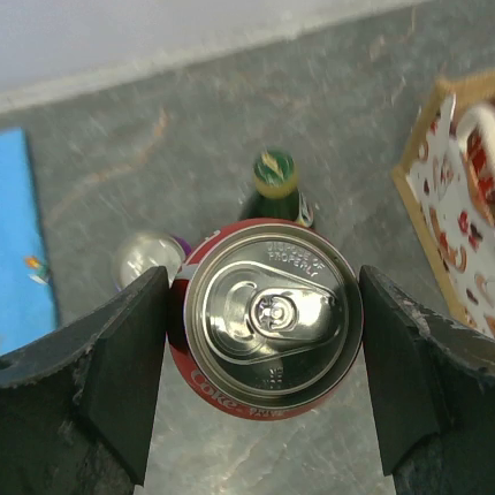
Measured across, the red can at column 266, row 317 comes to 5.8 cm.
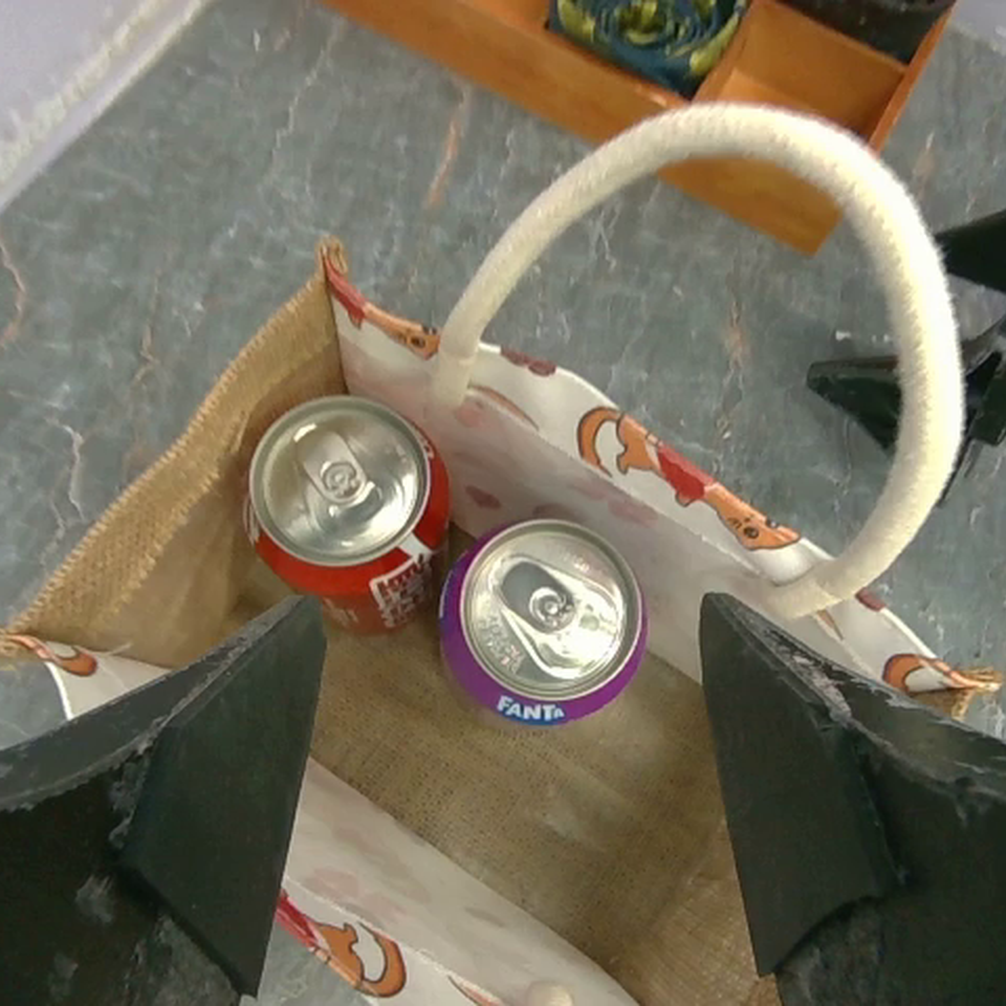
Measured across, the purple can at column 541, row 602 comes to 6.1 cm.
